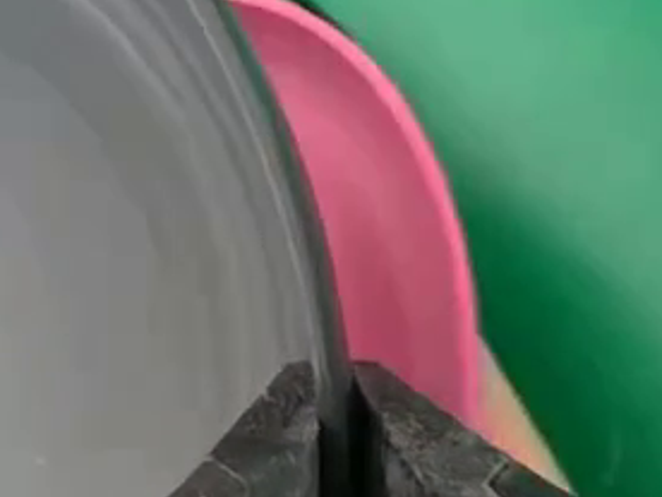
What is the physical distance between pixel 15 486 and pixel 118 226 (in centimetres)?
5.9

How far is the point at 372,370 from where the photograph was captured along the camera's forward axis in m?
0.10

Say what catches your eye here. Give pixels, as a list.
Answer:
- magenta plate [394,195]

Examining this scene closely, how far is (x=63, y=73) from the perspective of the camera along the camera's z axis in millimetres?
130

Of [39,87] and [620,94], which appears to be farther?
[620,94]

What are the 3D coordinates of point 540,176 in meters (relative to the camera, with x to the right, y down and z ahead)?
(0.048, -0.017, 0.185)

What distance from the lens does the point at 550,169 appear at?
0.18 metres

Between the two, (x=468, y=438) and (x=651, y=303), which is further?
(x=651, y=303)

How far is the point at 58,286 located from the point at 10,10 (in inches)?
1.94

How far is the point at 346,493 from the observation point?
94 millimetres

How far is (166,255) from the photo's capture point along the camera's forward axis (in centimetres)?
12.9

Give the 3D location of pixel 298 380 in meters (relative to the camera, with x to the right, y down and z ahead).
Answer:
(-0.004, 0.016, 0.096)

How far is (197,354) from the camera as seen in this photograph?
129 millimetres

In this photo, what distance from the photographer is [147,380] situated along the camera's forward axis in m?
0.13

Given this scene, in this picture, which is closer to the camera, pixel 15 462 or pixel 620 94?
pixel 15 462

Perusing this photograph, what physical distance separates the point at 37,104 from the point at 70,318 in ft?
0.13

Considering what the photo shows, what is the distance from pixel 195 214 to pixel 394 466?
59 mm

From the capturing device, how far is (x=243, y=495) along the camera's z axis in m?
0.07
